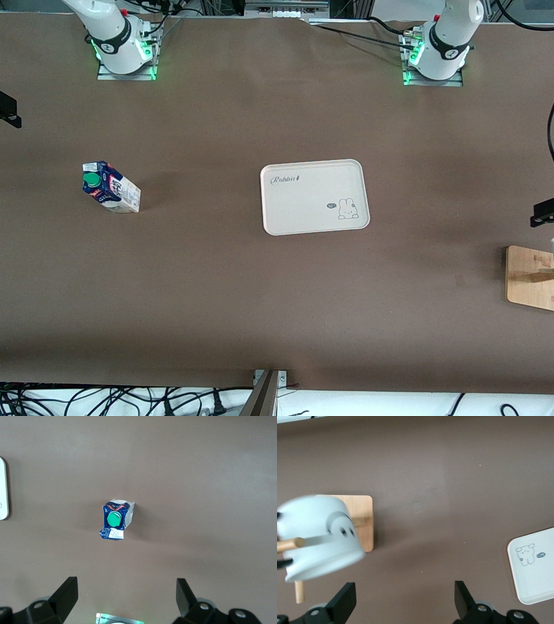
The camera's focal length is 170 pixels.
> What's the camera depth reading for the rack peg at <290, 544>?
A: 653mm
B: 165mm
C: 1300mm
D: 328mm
B
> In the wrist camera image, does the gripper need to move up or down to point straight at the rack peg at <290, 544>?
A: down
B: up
B
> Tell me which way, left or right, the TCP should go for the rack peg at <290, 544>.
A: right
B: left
B
